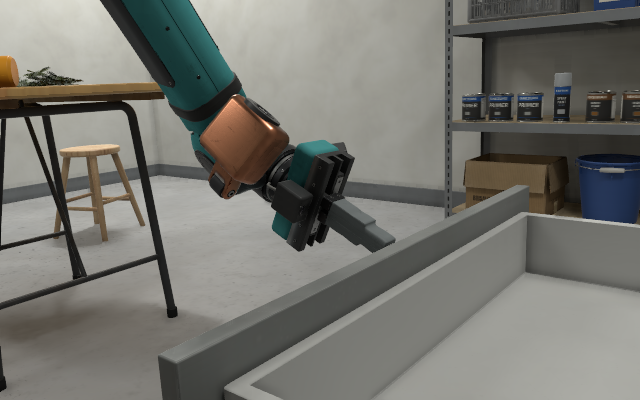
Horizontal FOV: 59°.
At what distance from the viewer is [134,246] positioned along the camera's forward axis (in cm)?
268.3

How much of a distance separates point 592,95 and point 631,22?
1.665 ft

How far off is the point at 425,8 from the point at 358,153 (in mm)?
936

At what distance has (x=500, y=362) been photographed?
514 millimetres

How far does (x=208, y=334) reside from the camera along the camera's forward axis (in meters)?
0.349

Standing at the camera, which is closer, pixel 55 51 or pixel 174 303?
pixel 174 303

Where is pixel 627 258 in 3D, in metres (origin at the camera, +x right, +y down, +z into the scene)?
(0.362, 0.069, 0.661)

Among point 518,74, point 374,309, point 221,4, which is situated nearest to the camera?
point 374,309

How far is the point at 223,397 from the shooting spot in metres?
0.347

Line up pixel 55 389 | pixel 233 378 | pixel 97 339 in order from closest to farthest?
pixel 233 378 < pixel 55 389 < pixel 97 339

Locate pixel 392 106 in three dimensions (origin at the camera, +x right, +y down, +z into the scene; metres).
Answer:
(0.424, -0.546, 3.283)

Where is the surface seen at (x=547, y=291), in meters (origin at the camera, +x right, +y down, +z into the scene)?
(0.273, 0.110, 0.675)

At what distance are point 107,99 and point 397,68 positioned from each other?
1.932 meters

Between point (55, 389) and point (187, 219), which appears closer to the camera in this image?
point (55, 389)

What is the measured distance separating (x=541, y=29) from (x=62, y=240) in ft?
8.450

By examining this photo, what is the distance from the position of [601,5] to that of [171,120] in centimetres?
334.7

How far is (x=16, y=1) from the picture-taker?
3808mm

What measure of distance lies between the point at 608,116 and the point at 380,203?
1436 millimetres

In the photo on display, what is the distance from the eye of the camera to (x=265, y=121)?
0.523 m

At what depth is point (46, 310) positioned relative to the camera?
6.375ft

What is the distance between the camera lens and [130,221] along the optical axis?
125.68 inches

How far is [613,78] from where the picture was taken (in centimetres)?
254.1

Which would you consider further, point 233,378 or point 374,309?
point 374,309
